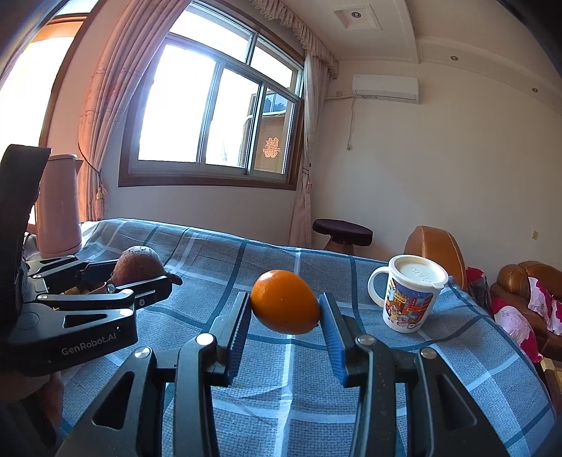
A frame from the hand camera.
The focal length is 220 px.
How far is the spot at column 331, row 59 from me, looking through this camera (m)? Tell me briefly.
I'd say 1.91 m.
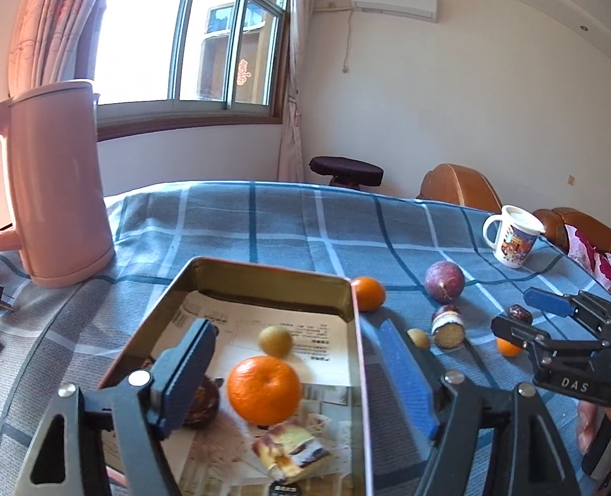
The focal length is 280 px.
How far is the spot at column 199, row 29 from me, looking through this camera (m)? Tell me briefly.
I'd say 1.14 m.
